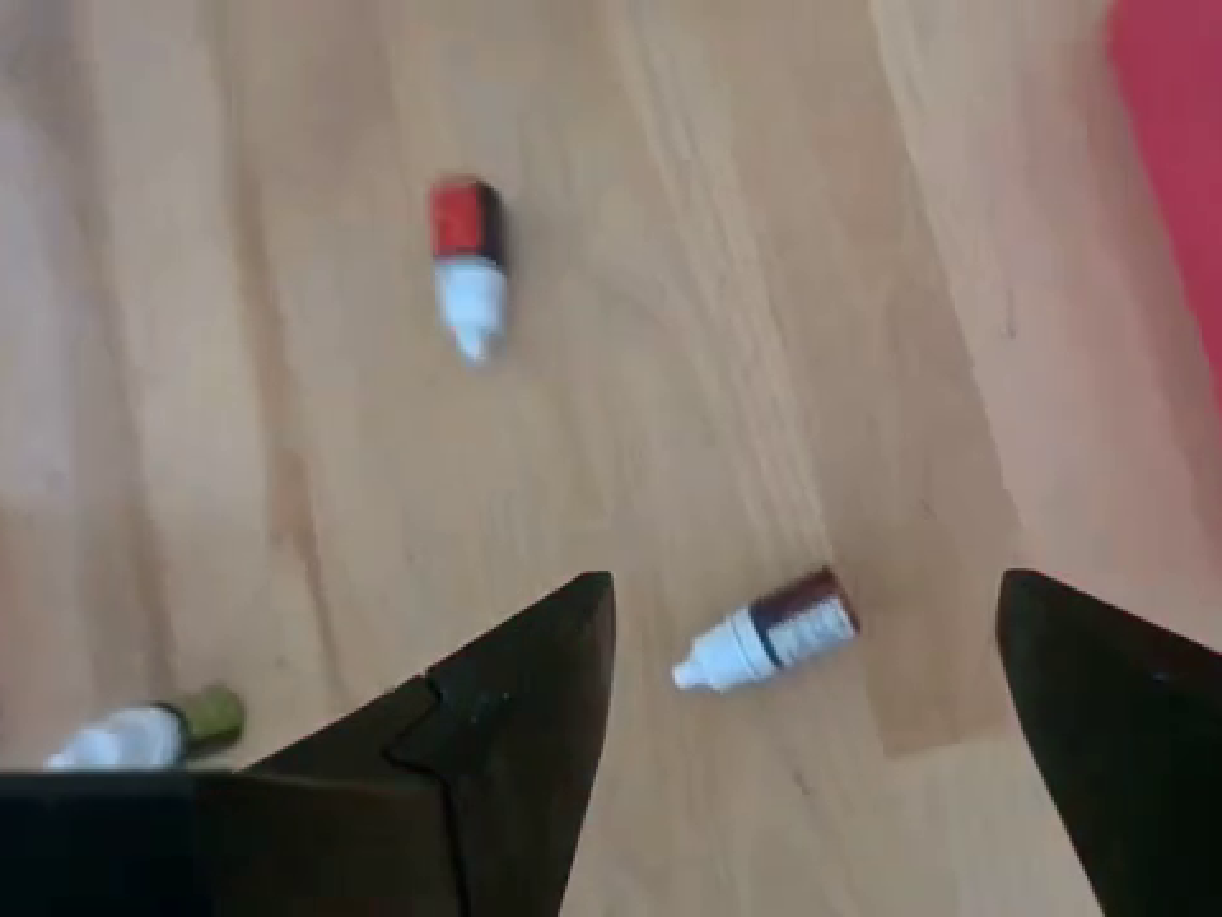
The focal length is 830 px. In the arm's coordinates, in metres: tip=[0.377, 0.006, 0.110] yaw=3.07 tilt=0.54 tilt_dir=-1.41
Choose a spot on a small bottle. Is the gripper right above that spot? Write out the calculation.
Small bottle: pixel (798, 622)
Spot straight below the gripper: (820, 604)
Error right in the picture ≈ -0.005 m
Error up in the picture ≈ -0.004 m
Picture right, in the arm's axes = (cos(yaw), sin(yaw)) = (cos(3.07), sin(3.07)) = (-0.997, 0.072)
Picture up, in the arm's axes = (-sin(yaw), cos(yaw)) = (-0.072, -0.997)
Move = error right · picture right + error up · picture up = -0.005 · (-0.997, 0.072) + (-0.004) · (-0.072, -0.997) = (0.005, 0.004) m
Target = tip + move = (0.377, 0.006) + (0.005, 0.004) = (0.382, 0.010) m
Distance to move = √(0.005² + 0.004²) = 0.006 m
Lined up (within 0.02 m)? 0.006 < 0.02, so yes
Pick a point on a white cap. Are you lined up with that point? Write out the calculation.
White cap: pixel (469, 276)
Spot straight below the gripper: (820, 604)
Error right in the picture ≈ -0.090 m
Error up in the picture ≈ 0.085 m
Picture right, in the arm's axes = (cos(yaw), sin(yaw)) = (cos(3.07), sin(3.07)) = (-0.997, 0.072)
Picture up, in the arm's axes = (-sin(yaw), cos(yaw)) = (-0.072, -0.997)
Move = error right · picture right + error up · picture up = -0.090 · (-0.997, 0.072) + 0.085 · (-0.072, -0.997) = (0.084, -0.091) m
Target = tip + move = (0.377, 0.006) + (0.084, -0.091) = (0.461, -0.085) m
Distance to move = √(0.084² + (-0.091)²) = 0.124 m
Lined up (within 0.02 m)? 0.124 ≥ 0.02, so no
